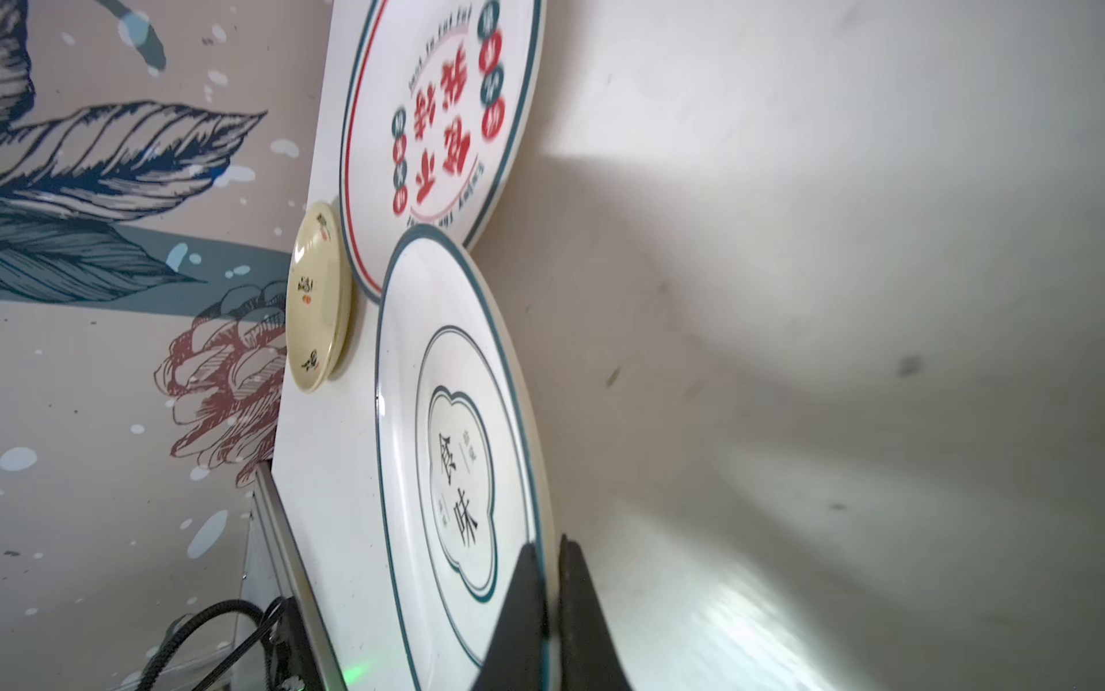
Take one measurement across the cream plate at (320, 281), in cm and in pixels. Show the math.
Physical size: about 14.9 cm
Edges: (314, 388), (323, 202)
Size in pixels = sqrt((323 - 314)^2 + (388 - 202)^2) = 186 px
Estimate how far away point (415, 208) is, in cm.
23.0
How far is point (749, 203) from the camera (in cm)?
10.1
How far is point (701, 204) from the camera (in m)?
0.110
